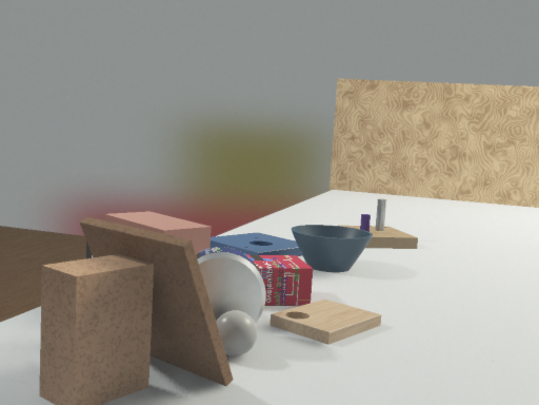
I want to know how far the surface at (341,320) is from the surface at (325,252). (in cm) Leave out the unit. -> 25.8
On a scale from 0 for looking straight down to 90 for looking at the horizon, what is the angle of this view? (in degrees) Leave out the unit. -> 83
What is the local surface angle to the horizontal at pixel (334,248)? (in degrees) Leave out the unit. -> 63
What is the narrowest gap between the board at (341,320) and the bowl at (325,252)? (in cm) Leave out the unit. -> 17.4
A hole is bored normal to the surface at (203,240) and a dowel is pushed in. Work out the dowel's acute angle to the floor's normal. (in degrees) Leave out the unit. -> 90
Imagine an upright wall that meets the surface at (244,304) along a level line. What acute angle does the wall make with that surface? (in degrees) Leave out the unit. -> 0
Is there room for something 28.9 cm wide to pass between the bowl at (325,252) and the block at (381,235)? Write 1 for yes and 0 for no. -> 0
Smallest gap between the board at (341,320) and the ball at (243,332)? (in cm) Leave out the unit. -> 7.1
